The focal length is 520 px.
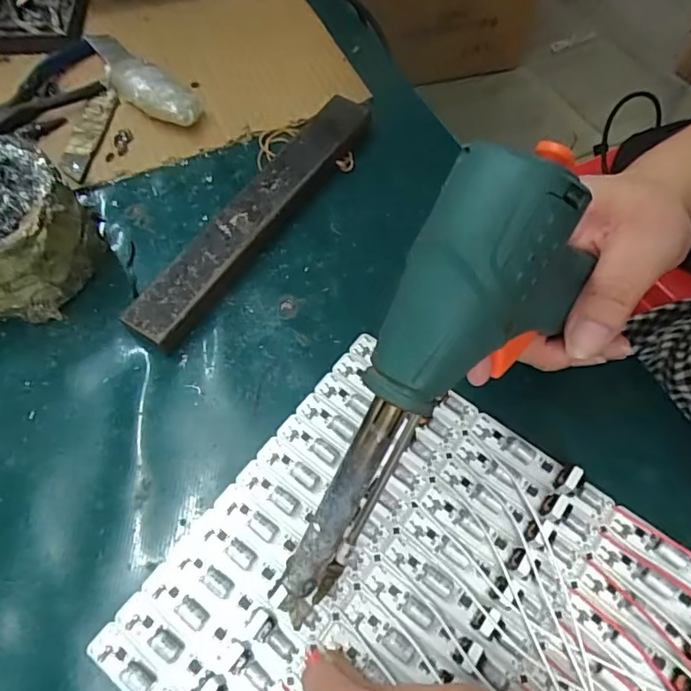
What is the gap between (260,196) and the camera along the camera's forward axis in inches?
12.46

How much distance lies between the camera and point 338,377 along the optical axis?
280 mm

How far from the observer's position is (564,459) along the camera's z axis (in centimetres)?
26.1

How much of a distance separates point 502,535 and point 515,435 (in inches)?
1.95

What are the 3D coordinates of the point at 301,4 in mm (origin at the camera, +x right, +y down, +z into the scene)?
(-35, -272, 419)

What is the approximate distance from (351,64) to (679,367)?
31.6 cm

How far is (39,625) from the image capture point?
0.743ft

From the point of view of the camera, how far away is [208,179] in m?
0.342

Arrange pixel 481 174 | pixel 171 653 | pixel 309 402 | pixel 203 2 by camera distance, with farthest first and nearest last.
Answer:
pixel 203 2
pixel 309 402
pixel 171 653
pixel 481 174

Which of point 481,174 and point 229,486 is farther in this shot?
point 229,486

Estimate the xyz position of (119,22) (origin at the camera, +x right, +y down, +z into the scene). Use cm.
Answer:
(-17.8, -25.4, 41.2)

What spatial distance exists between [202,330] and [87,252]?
8.2cm

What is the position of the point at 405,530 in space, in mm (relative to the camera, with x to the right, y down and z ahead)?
(28, 86, 244)

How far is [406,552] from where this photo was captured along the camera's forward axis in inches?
9.44

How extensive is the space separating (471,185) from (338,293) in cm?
15.1

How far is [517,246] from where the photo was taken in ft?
0.512

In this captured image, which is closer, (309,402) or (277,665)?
(277,665)

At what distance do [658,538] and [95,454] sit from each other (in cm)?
27.1

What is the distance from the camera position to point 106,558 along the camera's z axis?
0.784ft

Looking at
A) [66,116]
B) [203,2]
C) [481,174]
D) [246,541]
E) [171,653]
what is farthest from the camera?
[203,2]

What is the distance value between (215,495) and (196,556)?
2.8 centimetres

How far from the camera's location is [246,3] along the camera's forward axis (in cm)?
43.2

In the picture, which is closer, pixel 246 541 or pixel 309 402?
pixel 246 541
